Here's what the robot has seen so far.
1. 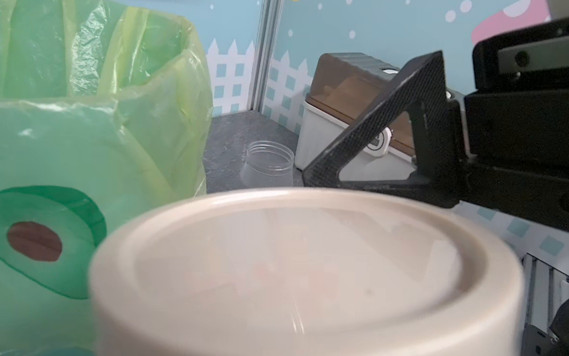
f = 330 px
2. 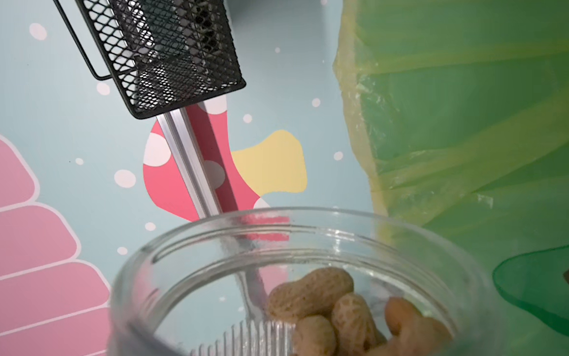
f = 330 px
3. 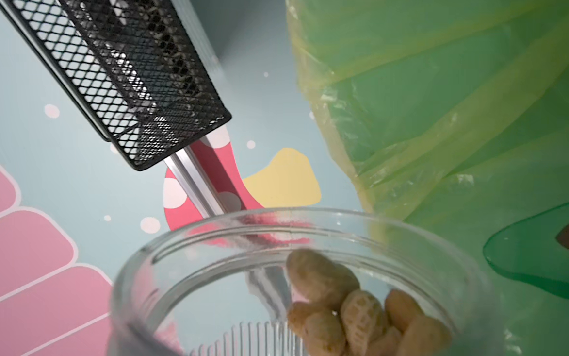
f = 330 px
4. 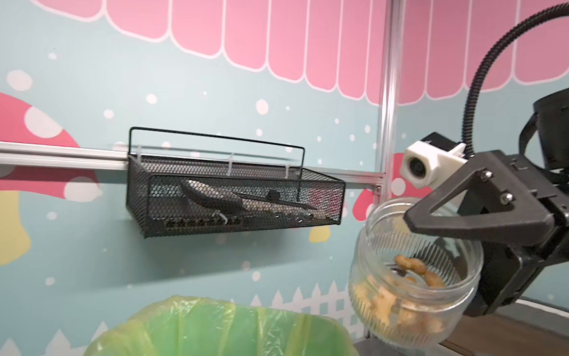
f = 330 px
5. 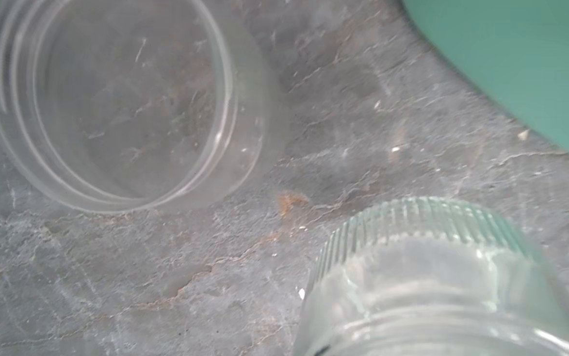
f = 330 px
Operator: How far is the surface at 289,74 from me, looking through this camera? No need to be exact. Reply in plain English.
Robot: The surface at 289,74 has a depth from the camera of 20 centimetres.
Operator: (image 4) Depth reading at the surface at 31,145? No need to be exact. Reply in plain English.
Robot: The camera sees the surface at 31,145 at a depth of 47 centimetres.
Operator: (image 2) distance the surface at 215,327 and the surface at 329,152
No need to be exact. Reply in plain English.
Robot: The surface at 215,327 and the surface at 329,152 are 41 centimetres apart.
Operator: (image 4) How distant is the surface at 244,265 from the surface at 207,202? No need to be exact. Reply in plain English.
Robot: The distance separating the surface at 207,202 and the surface at 244,265 is roughly 28 centimetres.
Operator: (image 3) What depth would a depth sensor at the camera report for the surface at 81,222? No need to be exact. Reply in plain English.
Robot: From the lens, the surface at 81,222 is about 47 centimetres away.
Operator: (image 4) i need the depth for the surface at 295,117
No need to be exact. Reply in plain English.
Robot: The surface at 295,117 sits 79 centimetres from the camera.
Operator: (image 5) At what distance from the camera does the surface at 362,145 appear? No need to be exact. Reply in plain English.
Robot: From the lens, the surface at 362,145 is about 20 centimetres away.
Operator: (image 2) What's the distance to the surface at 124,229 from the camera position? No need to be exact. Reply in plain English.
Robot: The camera sees the surface at 124,229 at a depth of 50 centimetres.
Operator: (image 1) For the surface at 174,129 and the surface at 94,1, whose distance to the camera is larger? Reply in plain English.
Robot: For the surface at 174,129 versus the surface at 94,1, the deeper object is the surface at 94,1.
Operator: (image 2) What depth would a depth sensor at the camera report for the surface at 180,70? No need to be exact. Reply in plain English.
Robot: The surface at 180,70 lies at roughly 23 centimetres from the camera.
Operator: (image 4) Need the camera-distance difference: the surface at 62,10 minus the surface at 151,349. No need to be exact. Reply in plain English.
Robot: The front-to-back separation from the surface at 151,349 back to the surface at 62,10 is 22 centimetres.
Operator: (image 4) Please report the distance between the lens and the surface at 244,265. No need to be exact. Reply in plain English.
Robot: From where the picture was taken, the surface at 244,265 is about 71 centimetres away.
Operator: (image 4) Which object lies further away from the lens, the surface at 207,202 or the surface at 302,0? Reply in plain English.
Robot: When the surface at 207,202 and the surface at 302,0 are compared by camera distance, the farther is the surface at 302,0.
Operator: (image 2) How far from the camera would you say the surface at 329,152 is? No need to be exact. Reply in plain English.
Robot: The surface at 329,152 sits 49 centimetres from the camera.
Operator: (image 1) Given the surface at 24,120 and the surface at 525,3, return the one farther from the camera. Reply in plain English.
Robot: Comparing the surface at 525,3 and the surface at 24,120, the more distant object is the surface at 525,3.
